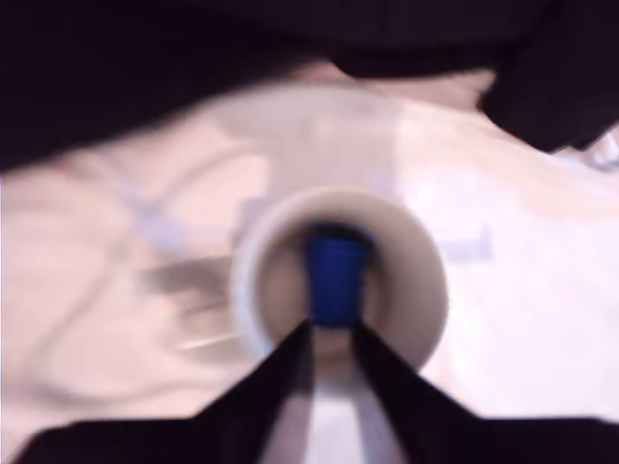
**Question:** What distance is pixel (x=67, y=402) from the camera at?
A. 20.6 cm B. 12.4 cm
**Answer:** A

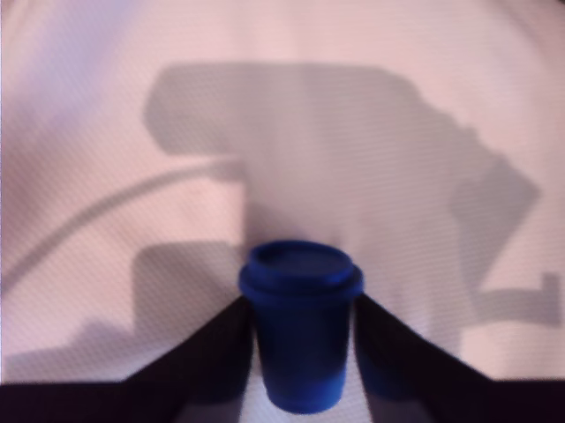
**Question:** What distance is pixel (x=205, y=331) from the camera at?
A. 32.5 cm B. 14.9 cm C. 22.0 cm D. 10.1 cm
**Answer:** D

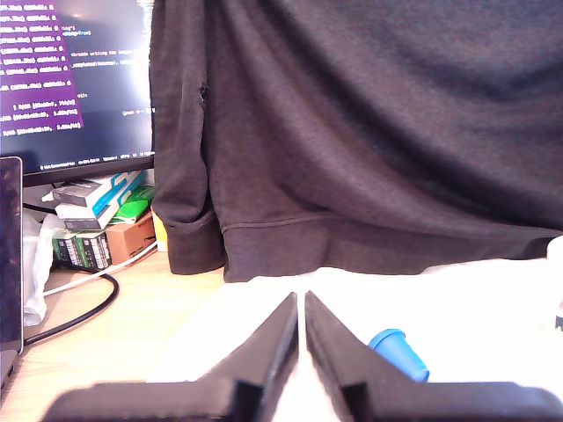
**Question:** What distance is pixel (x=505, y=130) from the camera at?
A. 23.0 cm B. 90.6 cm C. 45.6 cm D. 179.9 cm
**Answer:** C

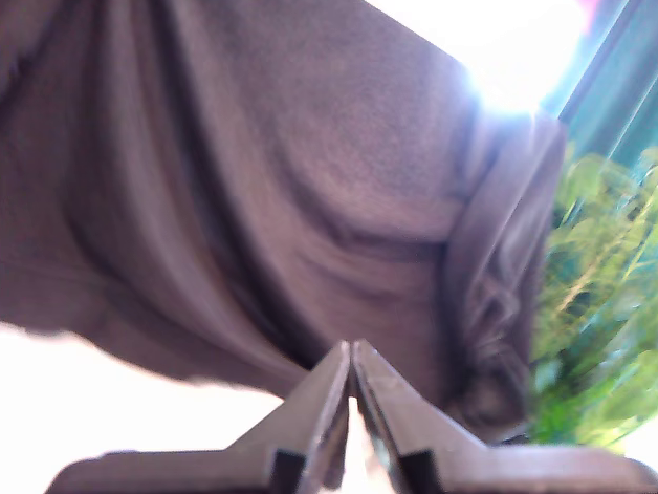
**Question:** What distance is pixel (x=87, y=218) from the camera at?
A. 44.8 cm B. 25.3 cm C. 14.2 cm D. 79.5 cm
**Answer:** A

